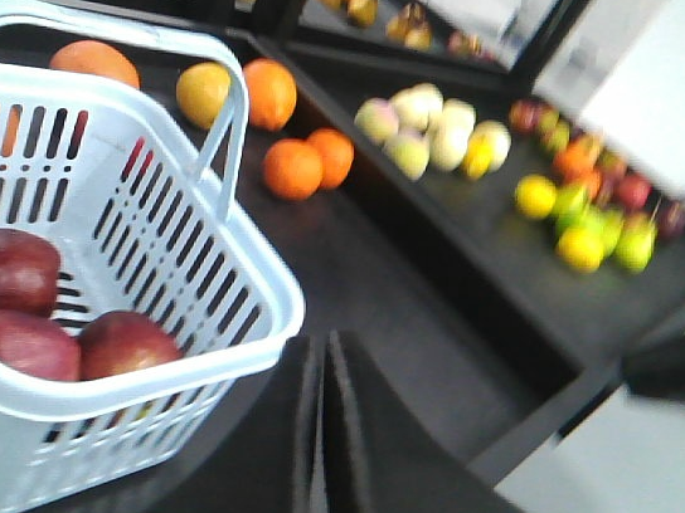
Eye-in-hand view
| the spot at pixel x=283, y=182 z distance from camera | 74 centimeters |
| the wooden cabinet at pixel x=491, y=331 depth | not found |
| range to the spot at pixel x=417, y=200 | 81 centimeters |
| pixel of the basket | x=256, y=265 |
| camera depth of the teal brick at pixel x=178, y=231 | teal brick not visible |
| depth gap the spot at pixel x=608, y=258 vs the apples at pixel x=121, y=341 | 83 centimeters |
